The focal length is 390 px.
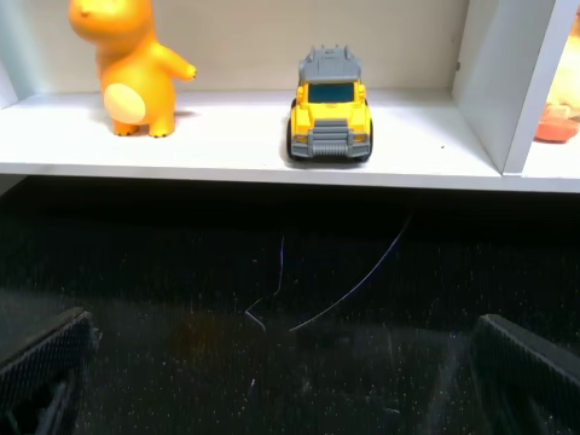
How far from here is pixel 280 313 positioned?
0.297 meters

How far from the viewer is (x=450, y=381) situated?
251 millimetres

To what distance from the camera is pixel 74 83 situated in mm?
487

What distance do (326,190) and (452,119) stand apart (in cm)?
14.3

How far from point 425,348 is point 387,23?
1.046ft

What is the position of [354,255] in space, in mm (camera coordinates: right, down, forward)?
(56, 34, 352)

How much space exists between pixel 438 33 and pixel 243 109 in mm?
212

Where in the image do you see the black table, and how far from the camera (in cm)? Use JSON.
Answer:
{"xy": [242, 253], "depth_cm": 35.8}

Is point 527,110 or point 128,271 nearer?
point 527,110

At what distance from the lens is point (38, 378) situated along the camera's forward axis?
0.252 ft

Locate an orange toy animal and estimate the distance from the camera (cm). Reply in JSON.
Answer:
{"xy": [128, 61], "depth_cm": 31.3}

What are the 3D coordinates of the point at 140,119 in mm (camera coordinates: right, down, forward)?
(-134, -88, 341)

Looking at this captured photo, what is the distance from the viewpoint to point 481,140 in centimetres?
32.2

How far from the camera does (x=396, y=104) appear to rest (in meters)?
0.406

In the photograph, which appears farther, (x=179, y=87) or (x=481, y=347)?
(x=179, y=87)

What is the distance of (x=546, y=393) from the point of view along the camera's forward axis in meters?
0.070

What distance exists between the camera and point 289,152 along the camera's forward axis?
306 millimetres

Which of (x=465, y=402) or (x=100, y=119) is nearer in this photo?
(x=465, y=402)

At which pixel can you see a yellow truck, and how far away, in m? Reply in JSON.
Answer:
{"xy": [330, 108], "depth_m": 0.274}

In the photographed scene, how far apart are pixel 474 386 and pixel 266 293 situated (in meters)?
0.154
